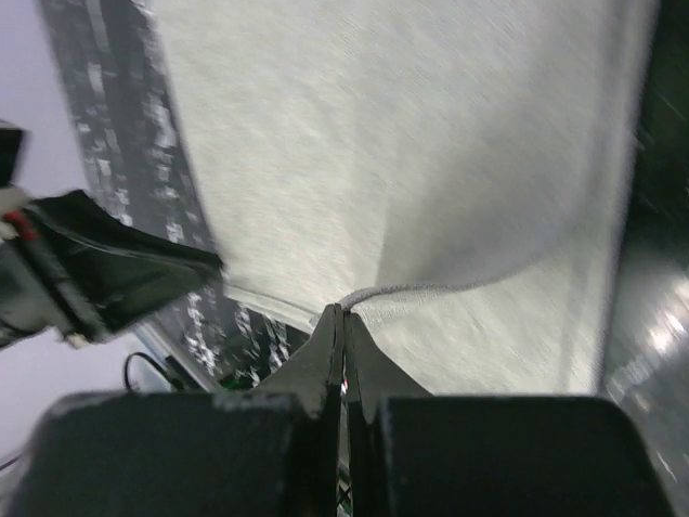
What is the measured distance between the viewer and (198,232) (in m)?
0.369

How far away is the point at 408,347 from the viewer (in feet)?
0.744

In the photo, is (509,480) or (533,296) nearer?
(509,480)

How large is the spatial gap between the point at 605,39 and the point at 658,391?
120mm

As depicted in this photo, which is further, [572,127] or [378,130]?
[378,130]

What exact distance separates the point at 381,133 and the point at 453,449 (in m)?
0.170

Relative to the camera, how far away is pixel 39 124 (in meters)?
0.503

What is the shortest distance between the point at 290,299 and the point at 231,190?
0.274 feet

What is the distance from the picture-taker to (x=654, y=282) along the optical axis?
0.136 metres

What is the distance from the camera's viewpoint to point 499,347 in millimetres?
183

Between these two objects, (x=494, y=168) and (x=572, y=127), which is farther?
(x=494, y=168)

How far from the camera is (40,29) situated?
0.451 meters

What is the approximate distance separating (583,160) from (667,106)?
0.025m

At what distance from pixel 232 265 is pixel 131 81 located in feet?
0.578

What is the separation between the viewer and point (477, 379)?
200 millimetres

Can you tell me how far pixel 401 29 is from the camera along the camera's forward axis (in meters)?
0.162

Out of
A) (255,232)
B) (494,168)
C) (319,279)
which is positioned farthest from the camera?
(255,232)

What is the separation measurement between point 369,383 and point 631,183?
0.108m

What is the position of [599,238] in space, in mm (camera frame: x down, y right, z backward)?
(-7, 85, -139)

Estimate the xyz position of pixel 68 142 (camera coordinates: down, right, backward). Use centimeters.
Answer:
(-14.5, -34.6, -53.1)

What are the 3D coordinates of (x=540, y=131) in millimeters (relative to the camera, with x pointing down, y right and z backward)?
(-43, 66, -142)

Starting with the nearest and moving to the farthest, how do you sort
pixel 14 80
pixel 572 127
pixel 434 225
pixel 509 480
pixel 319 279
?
pixel 509 480
pixel 572 127
pixel 434 225
pixel 319 279
pixel 14 80

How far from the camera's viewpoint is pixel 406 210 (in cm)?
19.3
